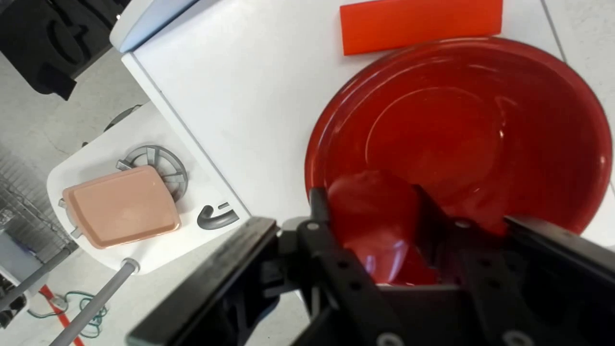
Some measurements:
checking depth order, the bright orange-red rectangular block at (422, 24) or the round grey burner grate at (152, 156) nearer the camera? Answer: the bright orange-red rectangular block
Tell me how far into the scene point (63, 301) sits, measured from the camera. Answer: 148.1 cm
Looking from the camera, how much further away is point (417, 151) than point (188, 313)? Answer: 12.5 cm
How far away does point (149, 228) sit from the point where this was shot? Answer: 73.1 cm
Is point (36, 122) more than 200 cm from where the picture was taken? Answer: no
which one closer to camera, point (571, 244) or point (156, 216)? Answer: point (571, 244)
